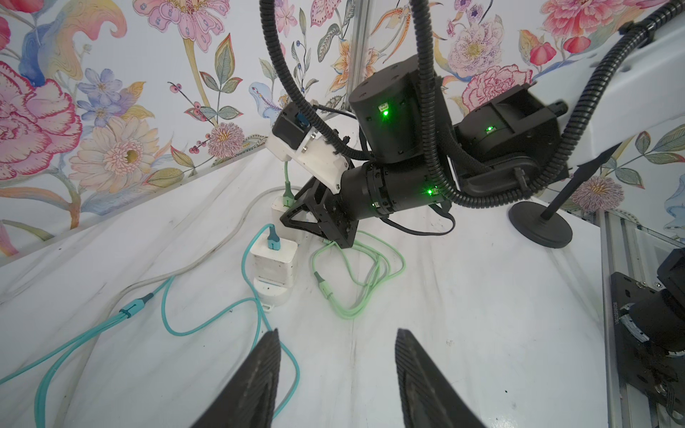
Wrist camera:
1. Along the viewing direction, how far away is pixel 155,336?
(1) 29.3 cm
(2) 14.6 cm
1
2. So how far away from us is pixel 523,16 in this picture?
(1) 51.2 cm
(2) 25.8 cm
1
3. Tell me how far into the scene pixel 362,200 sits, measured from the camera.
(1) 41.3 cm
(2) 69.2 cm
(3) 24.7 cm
3
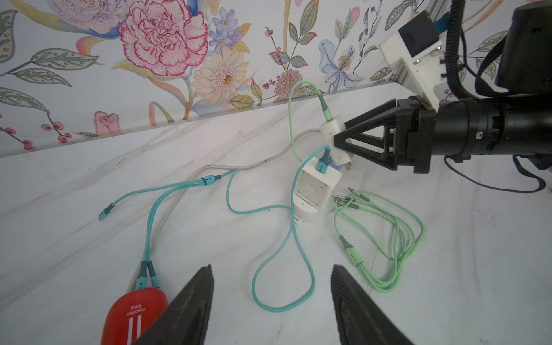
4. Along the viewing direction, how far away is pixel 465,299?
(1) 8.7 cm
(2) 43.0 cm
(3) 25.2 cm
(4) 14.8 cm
3
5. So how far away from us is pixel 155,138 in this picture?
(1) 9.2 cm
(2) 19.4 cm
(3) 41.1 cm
3
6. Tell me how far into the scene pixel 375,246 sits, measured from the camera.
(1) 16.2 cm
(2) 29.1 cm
2
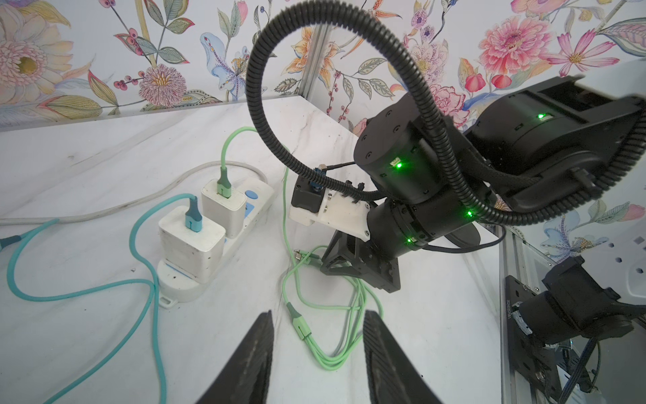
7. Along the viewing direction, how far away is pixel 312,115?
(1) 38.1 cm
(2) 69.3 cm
2
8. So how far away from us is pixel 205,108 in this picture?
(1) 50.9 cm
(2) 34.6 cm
1
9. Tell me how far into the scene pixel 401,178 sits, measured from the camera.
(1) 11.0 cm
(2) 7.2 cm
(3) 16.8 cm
3
